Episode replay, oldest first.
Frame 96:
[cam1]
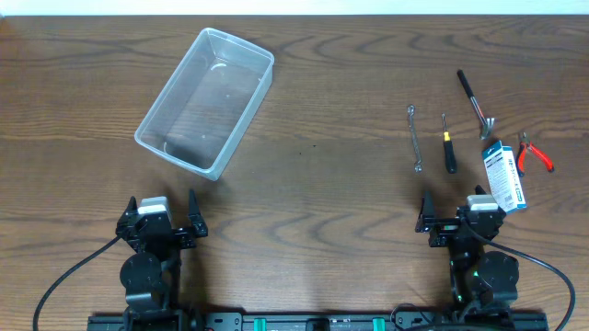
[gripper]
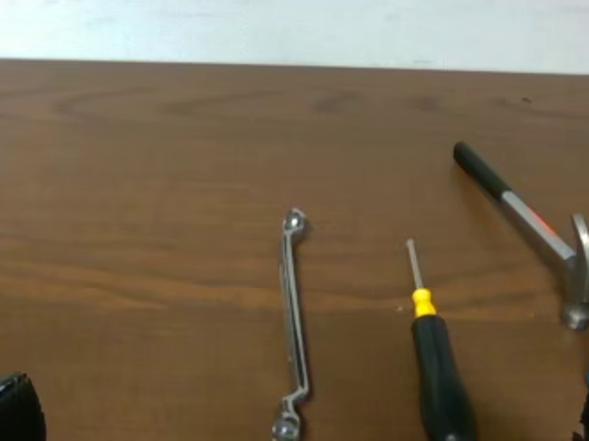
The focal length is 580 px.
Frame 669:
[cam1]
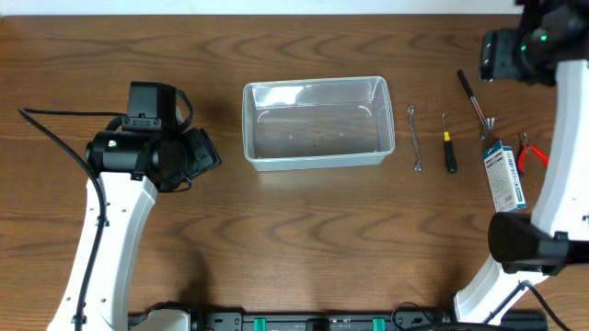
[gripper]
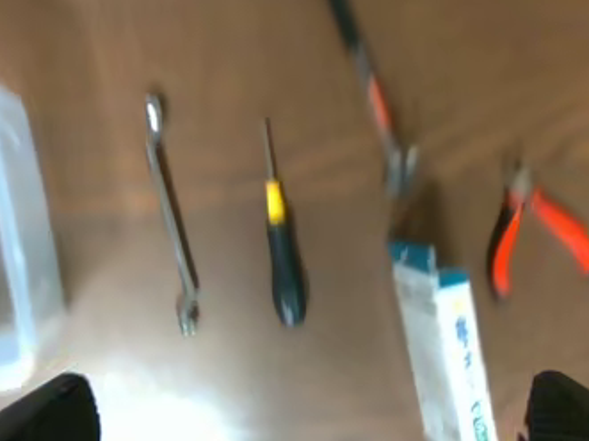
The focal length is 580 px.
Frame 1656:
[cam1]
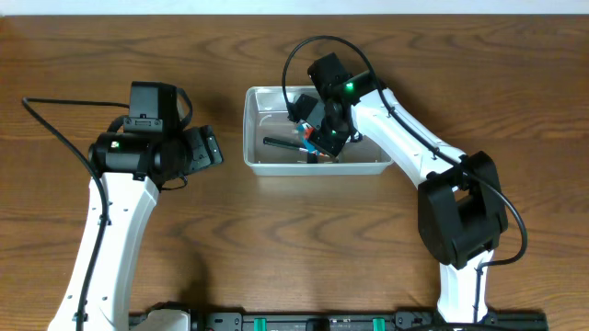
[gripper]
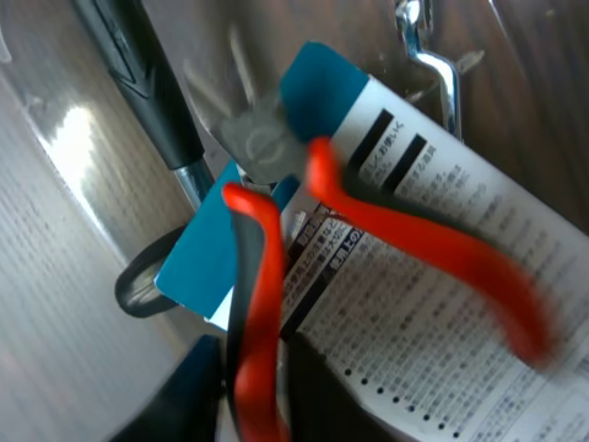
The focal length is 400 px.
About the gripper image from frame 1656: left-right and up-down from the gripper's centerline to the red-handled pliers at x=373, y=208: 3 centimetres right / 3 centimetres up.
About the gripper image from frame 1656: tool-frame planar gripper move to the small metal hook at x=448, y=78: 7 centimetres right / 6 centimetres up.
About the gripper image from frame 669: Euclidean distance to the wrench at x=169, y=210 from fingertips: 32 centimetres.
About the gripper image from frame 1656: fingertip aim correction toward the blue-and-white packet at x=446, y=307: 5 centimetres right / 0 centimetres up.
